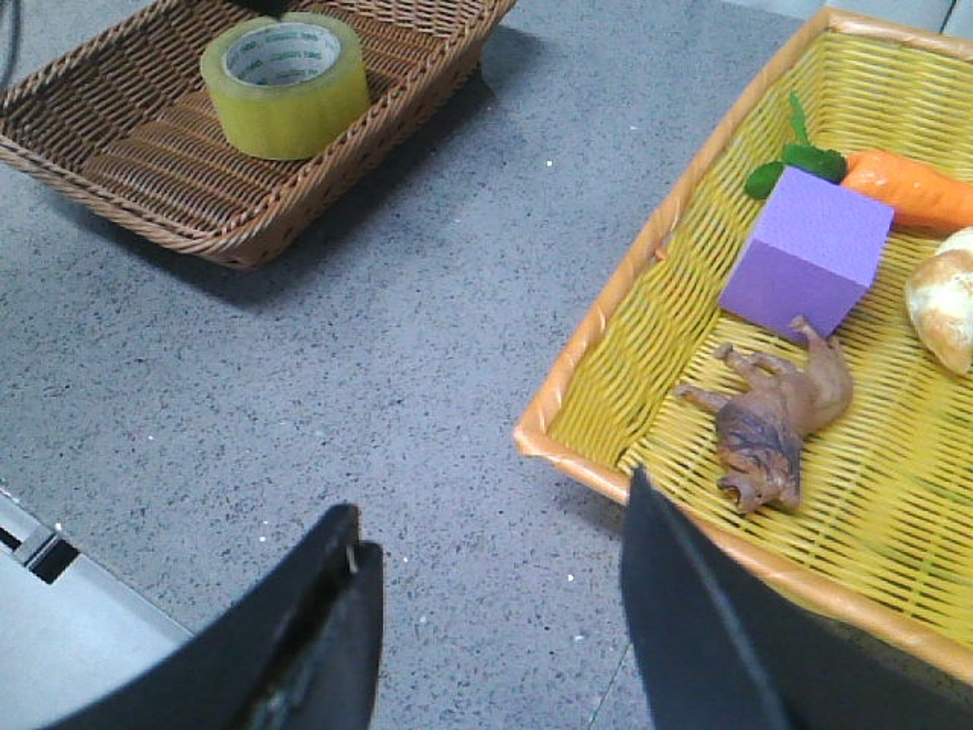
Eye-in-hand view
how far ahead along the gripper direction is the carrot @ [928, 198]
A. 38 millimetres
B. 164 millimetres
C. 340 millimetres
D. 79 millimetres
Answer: C
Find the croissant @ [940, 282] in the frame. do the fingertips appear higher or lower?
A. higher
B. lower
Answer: B
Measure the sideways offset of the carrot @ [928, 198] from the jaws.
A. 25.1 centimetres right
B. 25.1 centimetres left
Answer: A
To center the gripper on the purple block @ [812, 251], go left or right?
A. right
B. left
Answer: A
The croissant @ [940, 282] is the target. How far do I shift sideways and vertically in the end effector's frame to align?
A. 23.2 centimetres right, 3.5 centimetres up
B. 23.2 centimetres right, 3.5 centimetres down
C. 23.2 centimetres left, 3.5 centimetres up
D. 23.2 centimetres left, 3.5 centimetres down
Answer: B
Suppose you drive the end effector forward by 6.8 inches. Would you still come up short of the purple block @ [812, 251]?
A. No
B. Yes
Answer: B
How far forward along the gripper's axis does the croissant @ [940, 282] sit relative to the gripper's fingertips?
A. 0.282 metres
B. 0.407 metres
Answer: A
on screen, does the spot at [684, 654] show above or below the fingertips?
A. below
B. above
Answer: A
